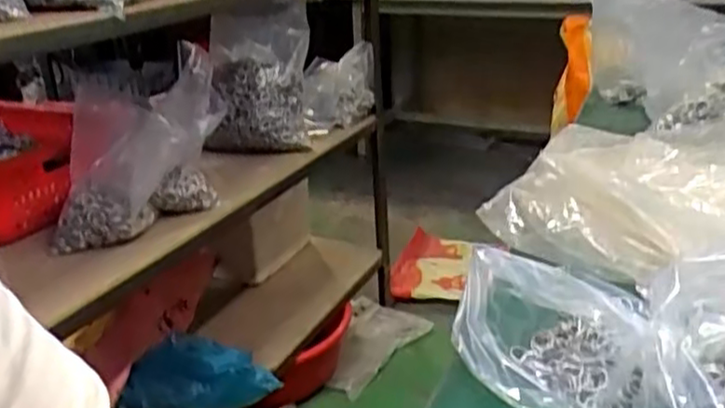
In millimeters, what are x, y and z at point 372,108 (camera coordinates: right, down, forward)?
(23, -228, 1683)

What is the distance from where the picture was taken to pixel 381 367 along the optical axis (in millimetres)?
1689

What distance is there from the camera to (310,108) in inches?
62.60

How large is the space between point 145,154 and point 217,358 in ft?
1.309

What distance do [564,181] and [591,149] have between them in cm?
23.9

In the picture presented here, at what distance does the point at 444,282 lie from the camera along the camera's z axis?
1992 mm

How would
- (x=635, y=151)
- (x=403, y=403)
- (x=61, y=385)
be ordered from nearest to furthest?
(x=61, y=385) → (x=635, y=151) → (x=403, y=403)

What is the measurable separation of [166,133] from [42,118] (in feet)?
0.966

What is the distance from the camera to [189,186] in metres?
1.185

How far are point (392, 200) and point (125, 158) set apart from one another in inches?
50.41

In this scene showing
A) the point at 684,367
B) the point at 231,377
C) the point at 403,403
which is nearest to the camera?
the point at 684,367

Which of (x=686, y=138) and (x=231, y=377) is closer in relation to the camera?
(x=686, y=138)

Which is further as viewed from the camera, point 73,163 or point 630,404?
point 73,163

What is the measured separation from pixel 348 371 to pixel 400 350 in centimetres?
13.7

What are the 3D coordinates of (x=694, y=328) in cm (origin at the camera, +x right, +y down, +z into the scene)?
(25.1, 9.4, 53.5)

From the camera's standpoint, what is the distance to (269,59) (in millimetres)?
1481

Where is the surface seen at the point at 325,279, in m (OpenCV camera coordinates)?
(-0.085, 0.176, 1.636)

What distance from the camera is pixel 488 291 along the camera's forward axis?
0.577 m

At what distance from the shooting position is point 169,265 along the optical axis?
1.586m

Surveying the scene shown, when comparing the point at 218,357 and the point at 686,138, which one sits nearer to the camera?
the point at 686,138

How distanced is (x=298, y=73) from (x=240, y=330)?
0.577 m

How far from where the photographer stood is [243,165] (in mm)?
1369

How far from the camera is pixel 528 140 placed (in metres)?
2.581
